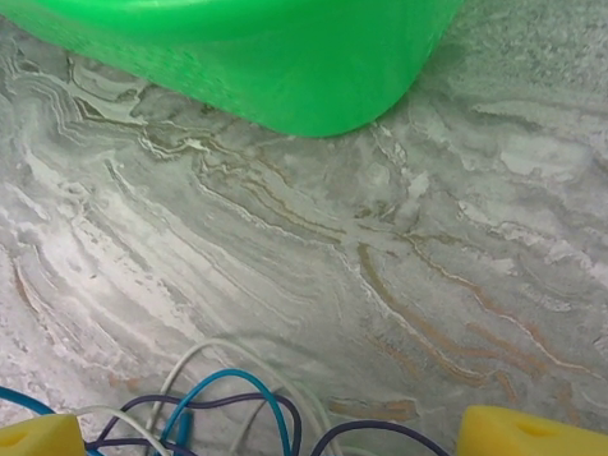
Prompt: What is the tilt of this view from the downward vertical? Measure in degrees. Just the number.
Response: 27

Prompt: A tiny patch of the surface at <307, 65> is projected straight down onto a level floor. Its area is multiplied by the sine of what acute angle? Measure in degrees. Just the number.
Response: 18

